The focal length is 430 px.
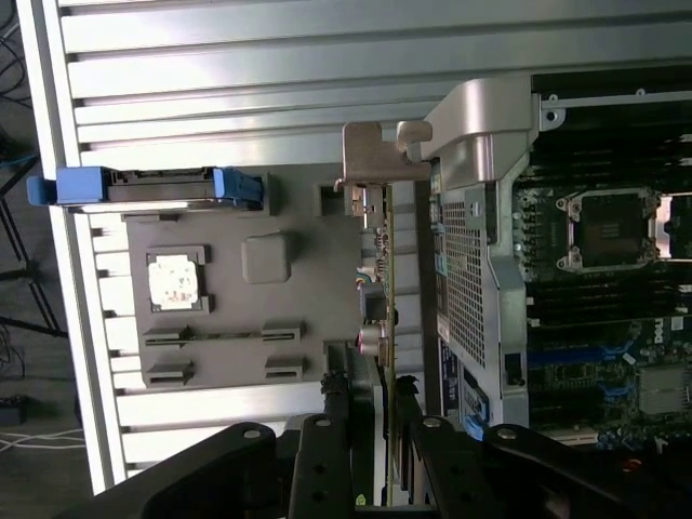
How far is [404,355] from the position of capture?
42.4 centimetres

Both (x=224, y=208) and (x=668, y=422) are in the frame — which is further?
(x=668, y=422)

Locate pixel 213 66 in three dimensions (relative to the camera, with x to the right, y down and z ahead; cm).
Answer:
(-12.1, -18.3, 38.9)

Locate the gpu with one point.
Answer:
(381, 281)

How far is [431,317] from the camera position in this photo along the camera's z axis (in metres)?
0.401

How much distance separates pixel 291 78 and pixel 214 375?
292 mm

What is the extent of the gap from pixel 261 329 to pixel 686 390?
419 mm

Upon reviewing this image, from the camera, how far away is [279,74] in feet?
1.284

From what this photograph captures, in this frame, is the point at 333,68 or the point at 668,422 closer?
the point at 333,68

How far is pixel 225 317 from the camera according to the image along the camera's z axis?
409mm

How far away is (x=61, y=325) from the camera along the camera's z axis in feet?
4.095

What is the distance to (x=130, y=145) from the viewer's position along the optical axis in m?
0.398

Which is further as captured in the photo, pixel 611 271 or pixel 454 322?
pixel 611 271

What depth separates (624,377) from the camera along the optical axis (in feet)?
1.346

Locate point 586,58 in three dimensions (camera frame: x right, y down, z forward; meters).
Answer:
(0.227, -0.193, 0.394)

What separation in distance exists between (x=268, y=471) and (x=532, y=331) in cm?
35.9

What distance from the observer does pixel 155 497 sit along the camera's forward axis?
0.079m

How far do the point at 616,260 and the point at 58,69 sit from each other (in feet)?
1.799
